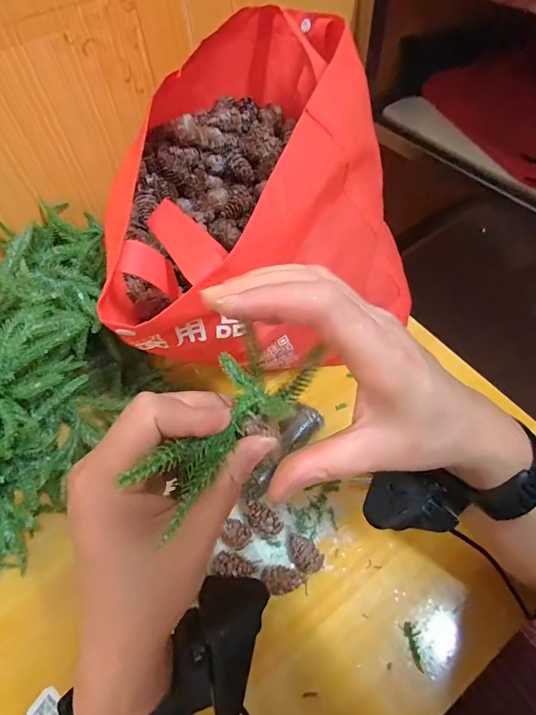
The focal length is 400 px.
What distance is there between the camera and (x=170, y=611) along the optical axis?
16.3cm

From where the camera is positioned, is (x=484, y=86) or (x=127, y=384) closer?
(x=127, y=384)

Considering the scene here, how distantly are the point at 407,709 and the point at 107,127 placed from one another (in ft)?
2.032

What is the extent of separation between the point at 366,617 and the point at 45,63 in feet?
1.921

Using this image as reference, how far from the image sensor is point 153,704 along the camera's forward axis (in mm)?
173

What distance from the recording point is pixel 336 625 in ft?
1.077

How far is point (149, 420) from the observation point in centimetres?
15.8

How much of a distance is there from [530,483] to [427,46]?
64.4 centimetres

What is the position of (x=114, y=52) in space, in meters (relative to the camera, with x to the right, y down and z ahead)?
(-0.161, -0.320, 0.425)

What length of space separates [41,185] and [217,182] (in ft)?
0.670

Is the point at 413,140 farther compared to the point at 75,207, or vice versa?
the point at 413,140

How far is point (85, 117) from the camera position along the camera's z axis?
17.66 inches

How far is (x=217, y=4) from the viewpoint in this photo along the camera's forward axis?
459mm

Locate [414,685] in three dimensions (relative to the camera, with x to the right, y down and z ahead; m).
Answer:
(0.109, 0.245, 0.302)

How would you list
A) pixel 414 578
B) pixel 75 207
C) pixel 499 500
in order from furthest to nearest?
pixel 75 207
pixel 414 578
pixel 499 500

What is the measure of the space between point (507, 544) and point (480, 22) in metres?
0.603

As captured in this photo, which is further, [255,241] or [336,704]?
[336,704]

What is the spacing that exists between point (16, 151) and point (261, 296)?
0.431 m

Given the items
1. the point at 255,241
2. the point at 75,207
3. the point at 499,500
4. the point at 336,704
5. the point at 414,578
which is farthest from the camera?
the point at 75,207

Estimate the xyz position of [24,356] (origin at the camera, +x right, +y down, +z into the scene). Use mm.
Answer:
(-211, -1, 350)

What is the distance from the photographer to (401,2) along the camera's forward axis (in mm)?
568

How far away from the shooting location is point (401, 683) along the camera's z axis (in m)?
0.304

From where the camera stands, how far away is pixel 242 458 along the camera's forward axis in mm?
181
